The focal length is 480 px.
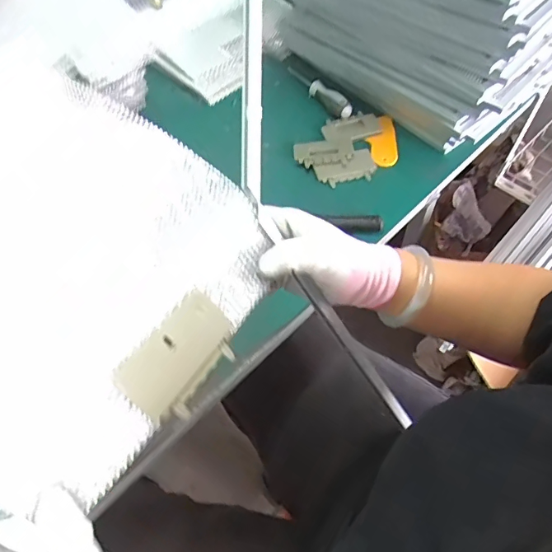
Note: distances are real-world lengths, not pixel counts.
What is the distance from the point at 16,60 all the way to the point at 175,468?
879 mm

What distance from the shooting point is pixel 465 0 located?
477mm

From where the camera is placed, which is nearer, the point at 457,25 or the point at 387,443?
the point at 457,25

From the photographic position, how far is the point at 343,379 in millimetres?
606

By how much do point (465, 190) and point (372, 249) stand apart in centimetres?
90.9

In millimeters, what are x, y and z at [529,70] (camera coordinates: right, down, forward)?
(311, -252, 583)

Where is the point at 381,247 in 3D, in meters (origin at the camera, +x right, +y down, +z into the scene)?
(0.092, -0.025, 0.416)

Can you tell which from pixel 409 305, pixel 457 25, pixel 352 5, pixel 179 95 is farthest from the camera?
pixel 179 95

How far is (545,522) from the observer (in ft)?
0.801

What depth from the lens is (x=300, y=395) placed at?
64.4 centimetres

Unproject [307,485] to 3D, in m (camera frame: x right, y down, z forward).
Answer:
(0.044, 0.293, 0.664)

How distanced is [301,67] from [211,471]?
2.875 ft

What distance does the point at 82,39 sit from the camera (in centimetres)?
62.1

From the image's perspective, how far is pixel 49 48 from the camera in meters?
0.615

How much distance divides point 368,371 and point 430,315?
0.301 feet

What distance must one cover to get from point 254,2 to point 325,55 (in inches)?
14.92

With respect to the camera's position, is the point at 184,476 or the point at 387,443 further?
the point at 184,476

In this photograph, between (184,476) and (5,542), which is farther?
(184,476)

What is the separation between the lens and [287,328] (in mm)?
518

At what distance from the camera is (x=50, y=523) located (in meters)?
0.264

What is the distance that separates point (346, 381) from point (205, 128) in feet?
1.571

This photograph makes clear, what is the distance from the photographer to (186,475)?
1109 millimetres

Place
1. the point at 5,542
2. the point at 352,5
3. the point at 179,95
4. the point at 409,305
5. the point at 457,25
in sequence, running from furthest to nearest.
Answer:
the point at 179,95, the point at 352,5, the point at 457,25, the point at 409,305, the point at 5,542
